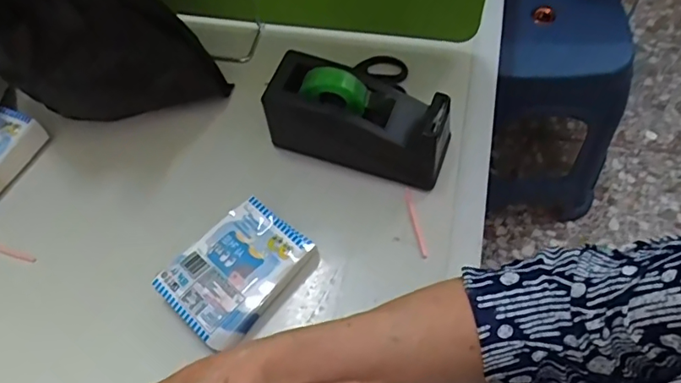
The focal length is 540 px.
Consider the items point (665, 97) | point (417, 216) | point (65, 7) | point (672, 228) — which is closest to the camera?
point (65, 7)

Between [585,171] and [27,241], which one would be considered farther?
[585,171]

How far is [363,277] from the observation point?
1.405 ft

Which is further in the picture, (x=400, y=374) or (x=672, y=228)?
(x=672, y=228)

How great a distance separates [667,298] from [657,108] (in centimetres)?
118.6

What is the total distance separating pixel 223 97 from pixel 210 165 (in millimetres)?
72

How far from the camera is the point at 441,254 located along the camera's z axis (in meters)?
0.427

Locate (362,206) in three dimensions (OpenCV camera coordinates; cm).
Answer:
(1.8, 1.3, 45.2)

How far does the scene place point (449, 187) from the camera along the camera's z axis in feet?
1.514

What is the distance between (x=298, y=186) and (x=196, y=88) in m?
0.132

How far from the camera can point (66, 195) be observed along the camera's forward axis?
488 millimetres

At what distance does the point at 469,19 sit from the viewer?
52.1cm

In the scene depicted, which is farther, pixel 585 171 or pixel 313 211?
pixel 585 171

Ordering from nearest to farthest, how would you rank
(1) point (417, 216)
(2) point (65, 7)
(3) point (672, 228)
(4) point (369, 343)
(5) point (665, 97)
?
(4) point (369, 343) < (2) point (65, 7) < (1) point (417, 216) < (3) point (672, 228) < (5) point (665, 97)

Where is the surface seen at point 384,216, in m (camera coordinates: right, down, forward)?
(0.036, 0.020, 0.448)

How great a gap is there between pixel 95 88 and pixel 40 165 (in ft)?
0.331

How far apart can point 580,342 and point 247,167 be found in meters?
0.303

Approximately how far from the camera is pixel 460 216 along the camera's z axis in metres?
0.444

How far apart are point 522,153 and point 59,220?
1.025 m

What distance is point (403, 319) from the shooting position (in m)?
0.324

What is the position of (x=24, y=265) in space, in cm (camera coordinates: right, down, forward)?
(-26.7, 6.3, 45.4)

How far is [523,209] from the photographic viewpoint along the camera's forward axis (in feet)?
3.765

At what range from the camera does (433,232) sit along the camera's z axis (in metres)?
0.434
